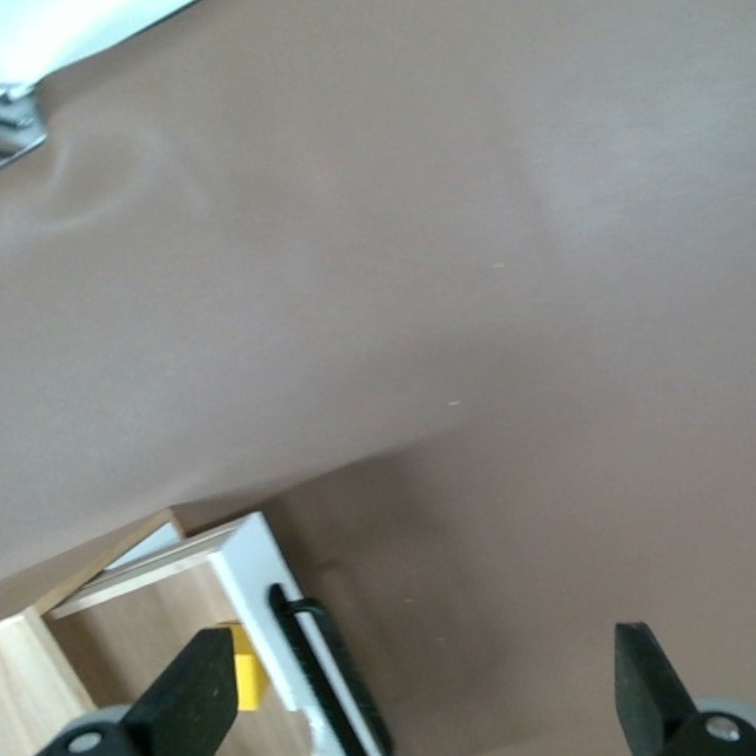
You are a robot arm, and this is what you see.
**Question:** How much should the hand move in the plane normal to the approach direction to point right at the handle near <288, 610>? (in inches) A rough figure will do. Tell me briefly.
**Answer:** Go 5 inches left and 6 inches down.

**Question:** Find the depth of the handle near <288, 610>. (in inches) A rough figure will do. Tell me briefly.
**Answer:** About 21 inches from the camera.

